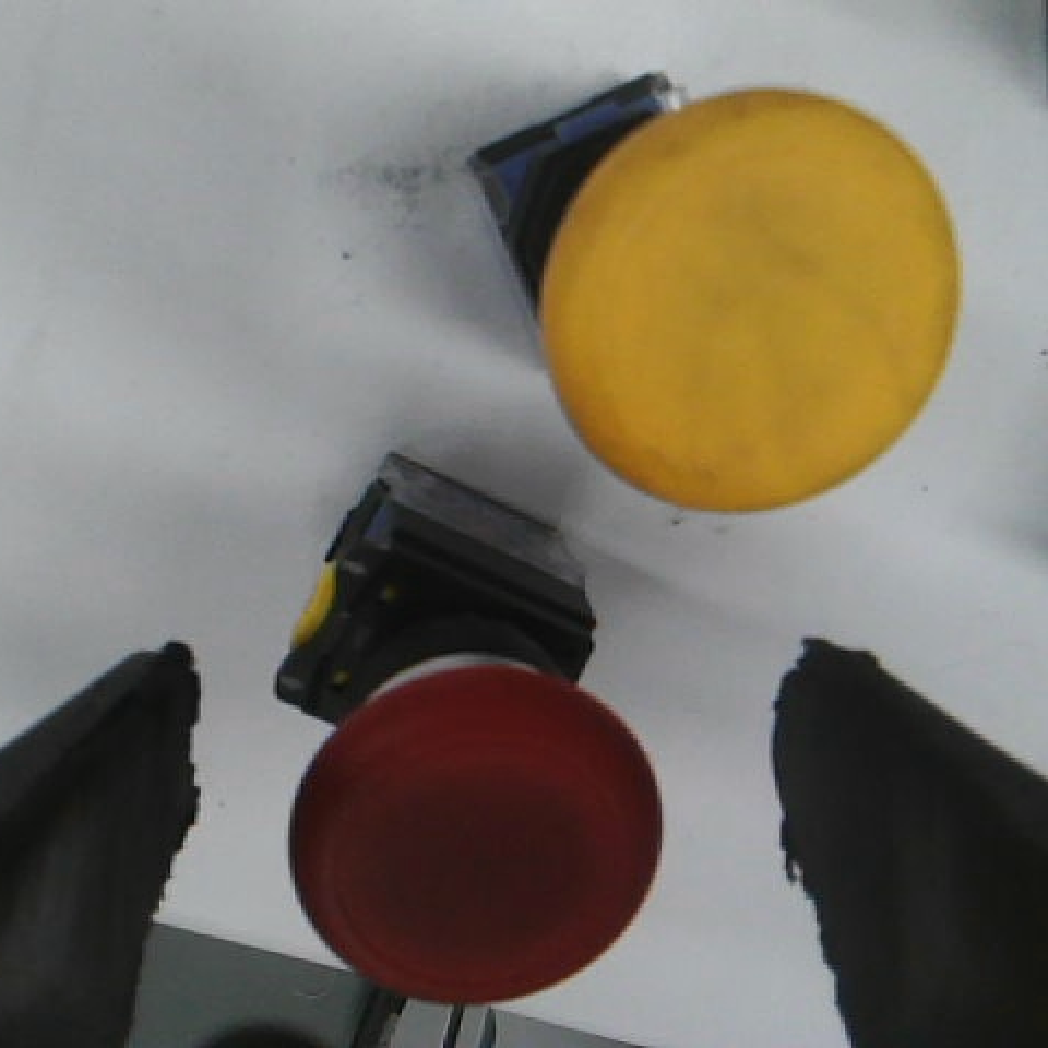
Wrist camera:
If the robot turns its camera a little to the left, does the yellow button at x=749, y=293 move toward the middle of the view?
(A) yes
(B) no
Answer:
B
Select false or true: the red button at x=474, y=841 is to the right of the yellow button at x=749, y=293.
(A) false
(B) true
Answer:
A
